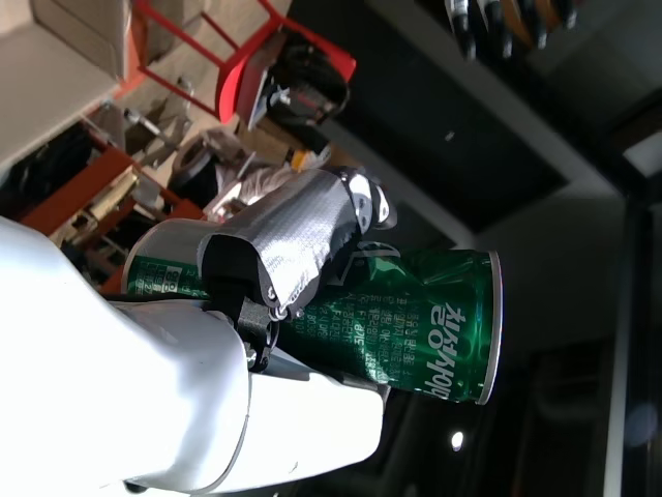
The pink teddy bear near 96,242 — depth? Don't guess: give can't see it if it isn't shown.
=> can't see it
